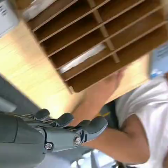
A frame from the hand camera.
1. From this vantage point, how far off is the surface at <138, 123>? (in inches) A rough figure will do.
28 inches.
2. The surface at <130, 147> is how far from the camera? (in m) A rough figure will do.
Looks like 0.63 metres.
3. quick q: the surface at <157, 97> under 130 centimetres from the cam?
Yes
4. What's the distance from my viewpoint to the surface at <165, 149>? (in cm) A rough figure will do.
About 67 centimetres.
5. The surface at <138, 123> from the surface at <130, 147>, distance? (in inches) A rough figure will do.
About 5 inches.
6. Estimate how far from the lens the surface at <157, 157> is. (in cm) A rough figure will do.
The surface at <157, 157> sits about 66 centimetres away.
